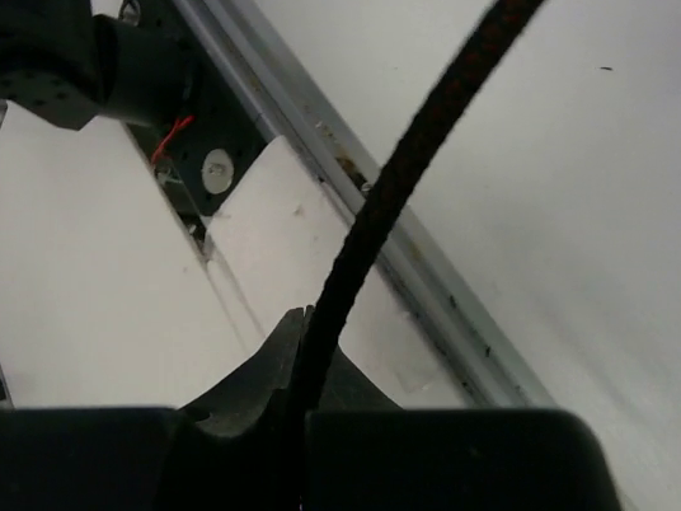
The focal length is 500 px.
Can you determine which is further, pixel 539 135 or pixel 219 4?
pixel 219 4

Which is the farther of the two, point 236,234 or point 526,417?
point 236,234

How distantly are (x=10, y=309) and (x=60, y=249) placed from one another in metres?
0.147

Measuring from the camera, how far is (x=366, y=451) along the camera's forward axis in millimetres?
32

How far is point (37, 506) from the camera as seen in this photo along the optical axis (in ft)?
0.097

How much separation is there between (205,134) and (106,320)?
0.667ft

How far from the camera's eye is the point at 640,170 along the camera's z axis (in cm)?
19.1

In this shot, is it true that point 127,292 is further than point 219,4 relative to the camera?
Yes

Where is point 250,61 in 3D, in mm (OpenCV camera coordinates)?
(-57, -122, 314)

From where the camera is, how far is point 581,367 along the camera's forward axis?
0.204 meters

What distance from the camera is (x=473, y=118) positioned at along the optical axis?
0.229 meters

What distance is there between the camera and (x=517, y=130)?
218mm

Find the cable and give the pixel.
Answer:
[423, 136]

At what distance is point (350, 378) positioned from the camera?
0.093 metres

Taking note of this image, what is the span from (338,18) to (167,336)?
25.2 centimetres

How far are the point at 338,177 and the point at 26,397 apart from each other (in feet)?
1.558

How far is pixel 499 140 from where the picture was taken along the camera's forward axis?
8.75 inches

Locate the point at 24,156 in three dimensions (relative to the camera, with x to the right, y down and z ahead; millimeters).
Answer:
(-343, -107, 529)
